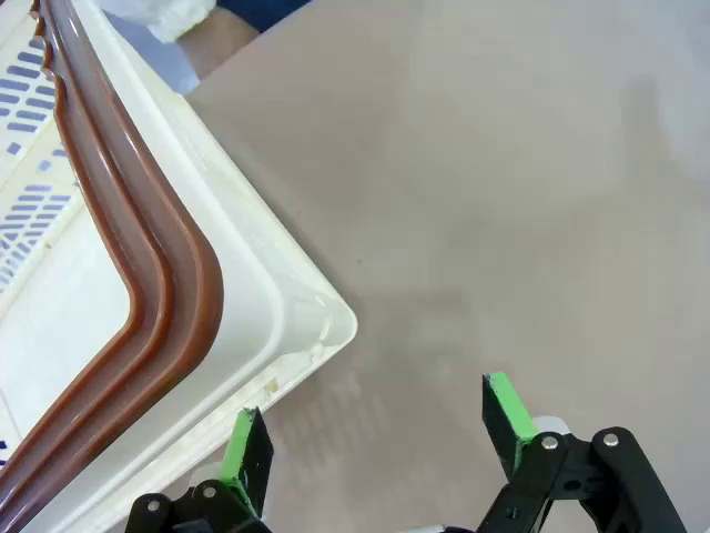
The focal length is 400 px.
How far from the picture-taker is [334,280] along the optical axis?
0.883 feet

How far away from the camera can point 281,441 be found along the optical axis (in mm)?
266

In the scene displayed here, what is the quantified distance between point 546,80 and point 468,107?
0.235ft

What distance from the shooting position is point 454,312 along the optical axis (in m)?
0.265

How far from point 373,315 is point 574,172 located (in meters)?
0.179

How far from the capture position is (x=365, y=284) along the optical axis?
0.270 metres

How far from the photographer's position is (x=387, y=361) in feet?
0.880

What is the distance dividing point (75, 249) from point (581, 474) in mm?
395

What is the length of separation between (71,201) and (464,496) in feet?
1.321

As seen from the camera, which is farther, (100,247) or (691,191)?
(100,247)

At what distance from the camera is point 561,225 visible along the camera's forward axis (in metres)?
0.256

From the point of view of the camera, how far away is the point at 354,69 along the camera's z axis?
0.908ft

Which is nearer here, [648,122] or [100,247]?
[648,122]

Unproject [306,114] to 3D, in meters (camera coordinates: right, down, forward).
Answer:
(-0.042, -0.128, 0.277)

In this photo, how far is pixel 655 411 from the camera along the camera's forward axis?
0.239 metres

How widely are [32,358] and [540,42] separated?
544 millimetres

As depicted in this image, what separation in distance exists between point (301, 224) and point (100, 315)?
0.192 m

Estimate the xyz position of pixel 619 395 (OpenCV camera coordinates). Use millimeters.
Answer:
(189, 80, 246)

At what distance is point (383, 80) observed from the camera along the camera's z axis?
27.3cm

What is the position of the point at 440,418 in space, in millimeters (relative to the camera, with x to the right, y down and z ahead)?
(54, 90, 262)
